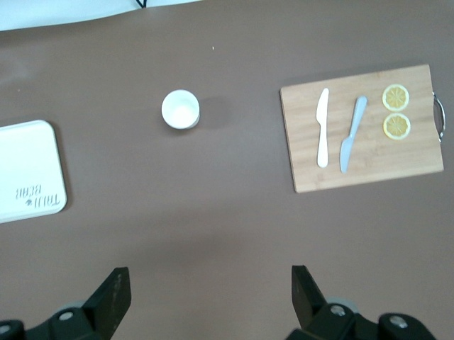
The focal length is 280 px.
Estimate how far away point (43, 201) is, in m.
0.645
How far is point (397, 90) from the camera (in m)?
0.603
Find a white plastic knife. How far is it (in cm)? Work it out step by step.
Location: (322, 108)
Endpoints: (321, 167), (322, 91)
Span in pixels = sqrt((322 - 321)^2 + (167 - 91)^2) = 76 px
Actual span: about 16.9 cm
Distance from the camera = focal length * actual span / span in pixels = 280 * 16.9 / 76 = 62.3 cm
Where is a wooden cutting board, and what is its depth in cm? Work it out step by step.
Location: (379, 159)
Endpoints: (287, 140), (433, 118)
Span in pixels = sqrt((433 - 287)^2 + (140 - 118)^2) = 148 px
Actual span: about 32.7 cm
Distance from the camera = focal length * actual span / span in pixels = 280 * 32.7 / 148 = 61.9 cm
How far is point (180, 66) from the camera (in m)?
0.633
